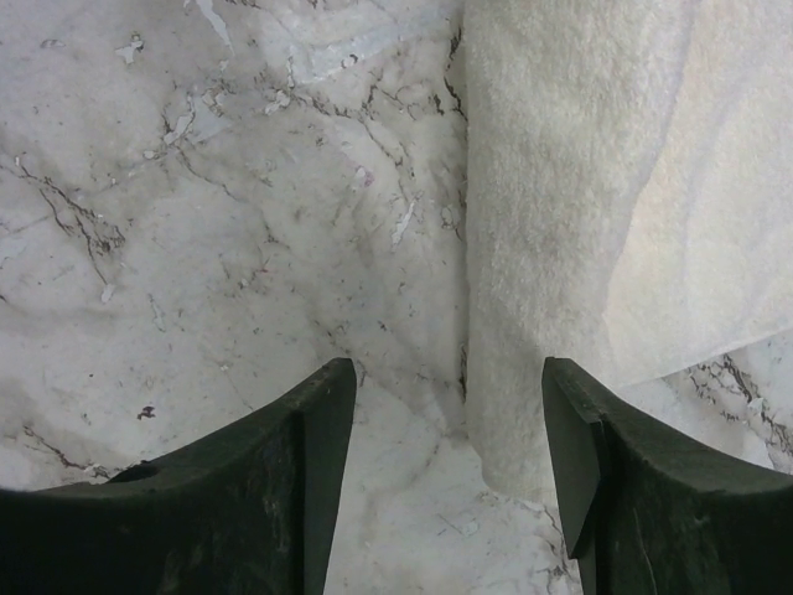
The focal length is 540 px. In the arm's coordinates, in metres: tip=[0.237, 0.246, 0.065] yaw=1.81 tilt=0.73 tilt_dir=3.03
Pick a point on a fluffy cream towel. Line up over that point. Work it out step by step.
Fluffy cream towel: pixel (665, 117)
Spot straight below the gripper: (411, 323)
Offset right in the image ~ 0.062 m
Offset up in the image ~ 0.067 m
Image right, in the arm's axes = (cos(yaw), sin(yaw)) = (cos(1.81), sin(1.81)) = (-0.237, 0.972)
Image up, in the arm's axes = (-sin(yaw), cos(yaw)) = (-0.972, -0.237)
Move = offset right * image right + offset up * image up = 0.062 * (-0.237, 0.972) + 0.067 * (-0.972, -0.237) = (-0.080, 0.044) m
New position = tip + move = (0.237, 0.246) + (-0.080, 0.044) = (0.157, 0.290) m
Length of the move = sqrt((-0.080)**2 + 0.044**2) = 0.091 m
Lined up before moving (within 0.02 m)? 0.091 >= 0.02, so no
